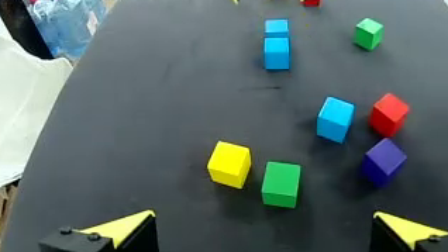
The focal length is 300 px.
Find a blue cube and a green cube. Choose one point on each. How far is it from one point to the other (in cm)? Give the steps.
Blue cube: pixel (336, 117), depth ~ 28.7 cm
Green cube: pixel (282, 176), depth ~ 25.1 cm
Offset in the image plane ~ 7.5 cm
Depth offset = 28.7 - 25.1 = 3.6 cm
Total distance = sqrt(offset in the image plane**2 + depth offset**2) = sqrt(7.5**2 + 3.6**2) = 8.3 cm
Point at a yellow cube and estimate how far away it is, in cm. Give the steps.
Location: (228, 165)
Edges: (223, 183), (234, 145)
Span in the image = sqrt((234 - 223)**2 + (183 - 145)**2) = 40 px
Physical span ~ 3.7 cm
Depth = focal length * physical span / span in the image = 300 * 3.7 / 40 = 27.8 cm
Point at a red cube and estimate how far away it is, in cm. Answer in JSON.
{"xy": [388, 113], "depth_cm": 28.6}
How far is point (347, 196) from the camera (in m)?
0.264
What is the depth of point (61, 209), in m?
0.262
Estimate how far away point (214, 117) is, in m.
0.336
